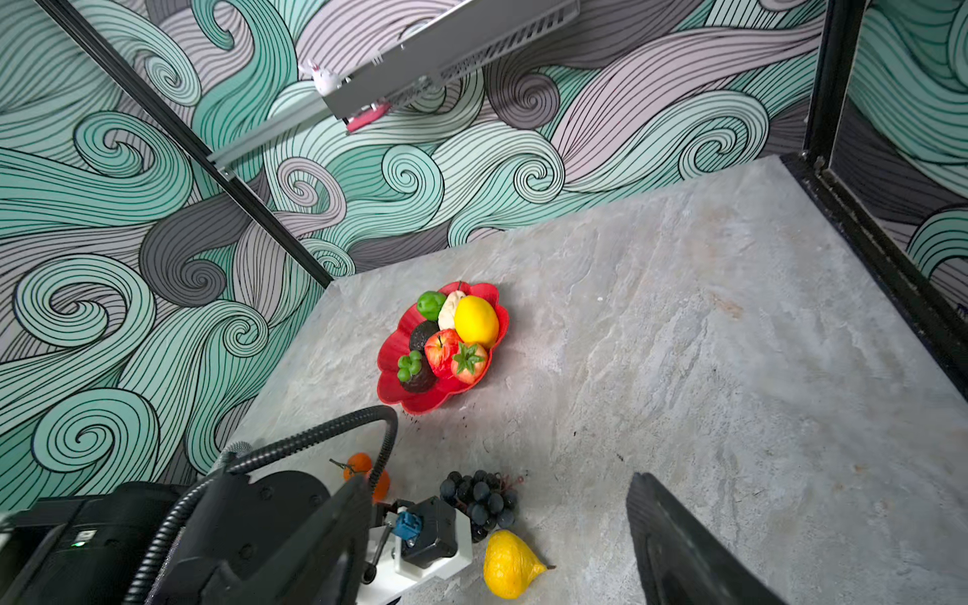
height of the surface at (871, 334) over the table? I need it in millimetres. 0 mm
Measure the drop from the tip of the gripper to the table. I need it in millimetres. 323 mm
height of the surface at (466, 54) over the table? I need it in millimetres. 347 mm
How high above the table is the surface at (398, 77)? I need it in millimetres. 362 mm
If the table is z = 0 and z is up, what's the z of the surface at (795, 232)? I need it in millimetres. 0 mm
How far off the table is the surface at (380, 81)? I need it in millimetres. 369 mm
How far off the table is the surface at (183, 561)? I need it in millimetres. 301 mm
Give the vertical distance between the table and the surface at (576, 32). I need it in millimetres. 285 mm
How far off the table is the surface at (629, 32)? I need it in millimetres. 255 mm
